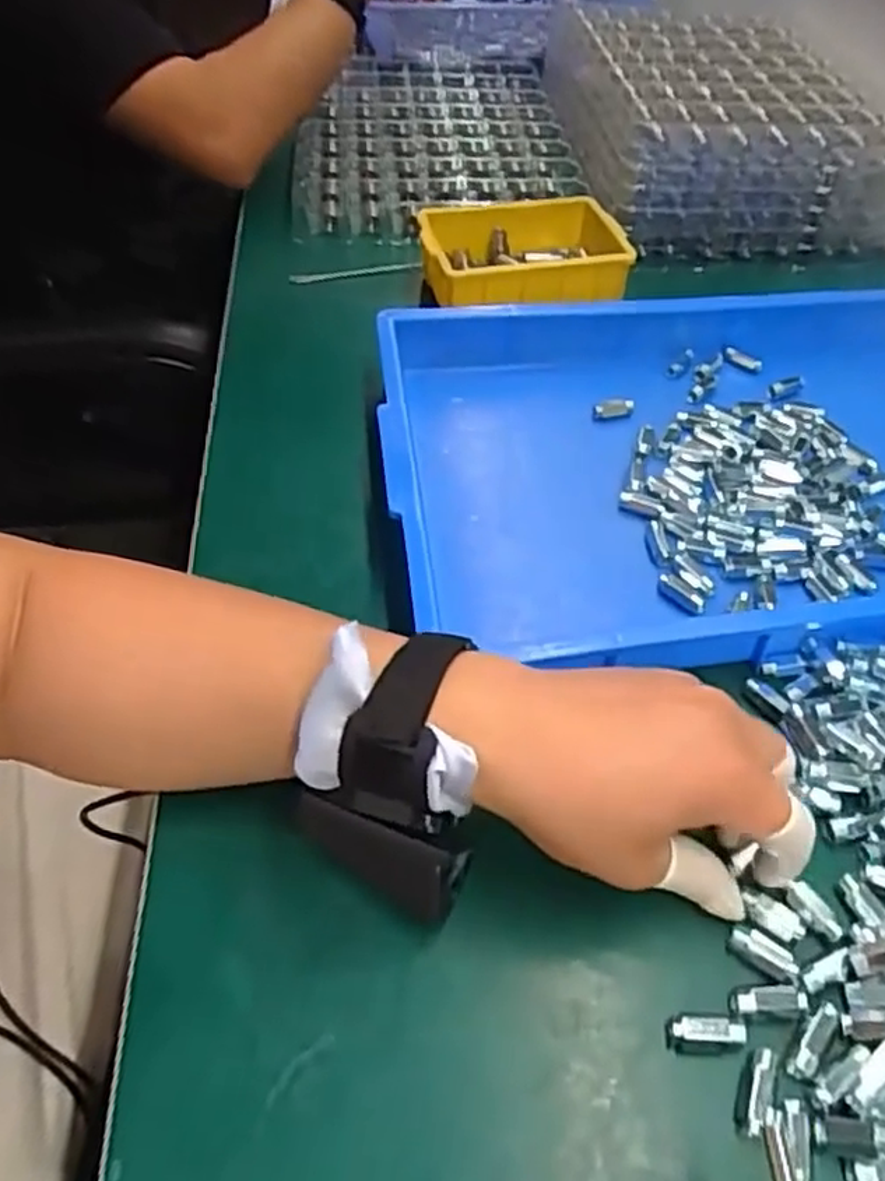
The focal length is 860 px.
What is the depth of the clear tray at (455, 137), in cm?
83.9
